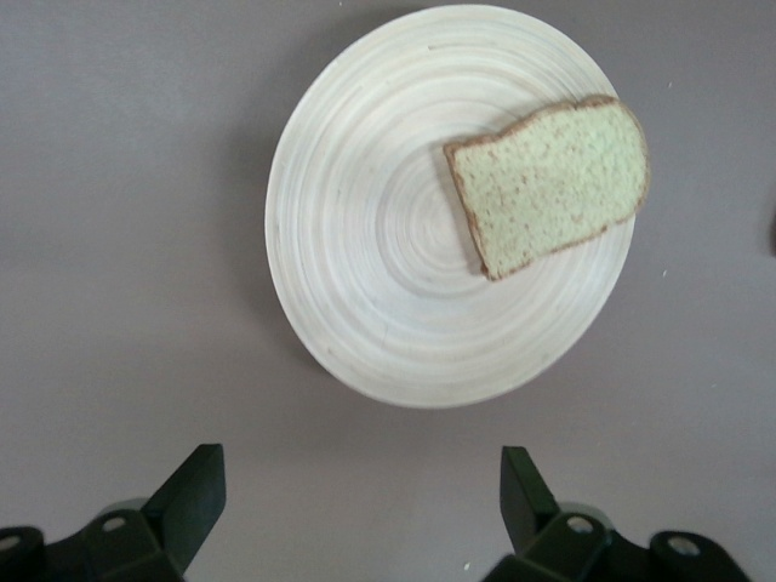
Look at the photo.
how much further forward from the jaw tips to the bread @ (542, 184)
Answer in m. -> 0.214 m.
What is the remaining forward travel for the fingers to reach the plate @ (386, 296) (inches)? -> 8.9 in.
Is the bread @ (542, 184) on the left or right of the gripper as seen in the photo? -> Right.
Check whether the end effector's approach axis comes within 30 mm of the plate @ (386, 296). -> No.
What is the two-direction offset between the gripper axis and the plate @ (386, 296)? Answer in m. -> Right: 0.005 m / up: 0.042 m.
